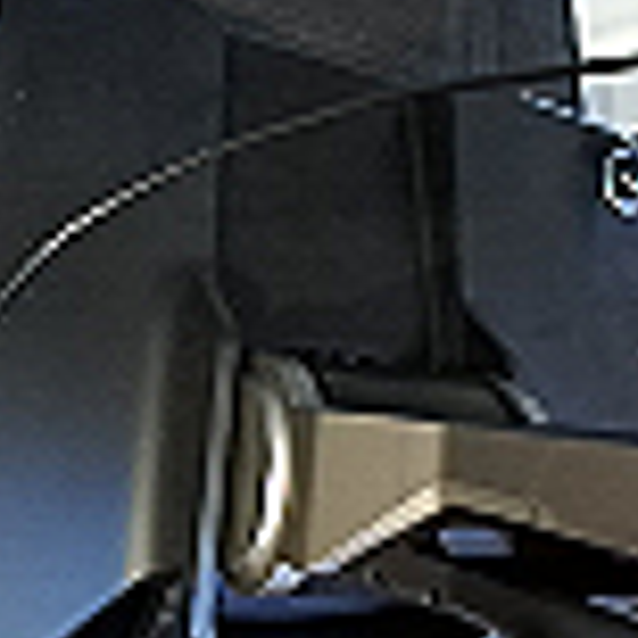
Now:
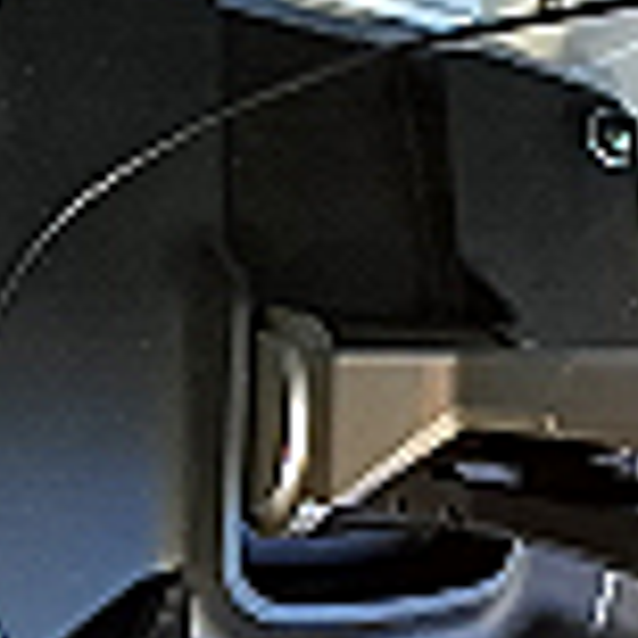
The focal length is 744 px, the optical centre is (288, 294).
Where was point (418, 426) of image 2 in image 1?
[398, 500]
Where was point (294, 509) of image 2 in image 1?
[269, 570]
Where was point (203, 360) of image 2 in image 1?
[184, 403]
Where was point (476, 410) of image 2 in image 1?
[461, 487]
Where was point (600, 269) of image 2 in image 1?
[607, 318]
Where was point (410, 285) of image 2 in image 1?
[408, 328]
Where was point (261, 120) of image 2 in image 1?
[263, 153]
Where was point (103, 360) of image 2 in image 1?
[80, 399]
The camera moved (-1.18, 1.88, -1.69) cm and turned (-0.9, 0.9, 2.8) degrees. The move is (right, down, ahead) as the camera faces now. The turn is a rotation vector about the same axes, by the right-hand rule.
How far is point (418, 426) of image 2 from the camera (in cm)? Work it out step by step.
In image 1: (398, 500)
Lens distortion: small
With the camera's turn undone = (398, 500) rotated by (0.9, -0.9, -2.8) degrees = (395, 482)
Parallax in y = 482 - 426 = 56 px
Pixels from centre = 482 - 294 = 188 px
Depth = (focal length * move down - pixels from centre * move ahead) / parallax = (744 * 1.88 - 188 * (-1.69)) / 56 = (1398.72 - (-317.72)) / 56 = 1716.44 / 56 = 30.7 cm
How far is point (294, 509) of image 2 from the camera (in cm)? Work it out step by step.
In image 1: (269, 570)
Lens distortion: small
With the camera's turn undone = (269, 570) rotated by (0.9, -0.9, -2.8) degrees = (271, 558)
Parallax in y = 558 - 509 = 49 px
Pixels from centre = 558 - 294 = 264 px
Depth = (focal length * move down - pixels from centre * move ahead) / parallax = (744 * 1.88 - 264 * (-1.69)) / 49 = (1398.72 - (-446.16)) / 49 = 1844.88 / 49 = 37.7 cm
